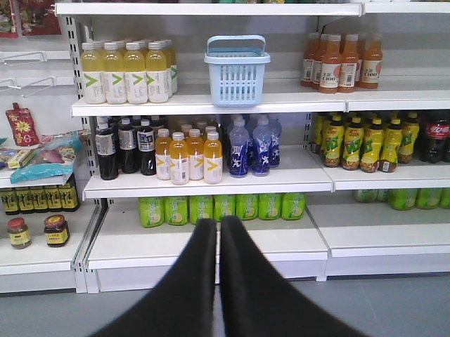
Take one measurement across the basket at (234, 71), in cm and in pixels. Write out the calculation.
True size ≈ 16.1 cm
Opposite edges: (209, 71), (264, 71)
Size in pixels = 264 − 209 = 55 px
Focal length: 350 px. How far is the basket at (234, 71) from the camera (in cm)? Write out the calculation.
Depth = focal length × true size / size in pixels = 350 × 16.1 / 55 = 102.5 cm
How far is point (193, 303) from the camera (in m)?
0.073
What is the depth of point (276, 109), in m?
1.123
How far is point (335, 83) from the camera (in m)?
1.224
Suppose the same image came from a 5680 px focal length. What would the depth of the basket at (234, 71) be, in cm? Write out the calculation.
Depth = focal length × true size / size in pixels = 5680 × 16.1 / 55 = 1662.7 cm
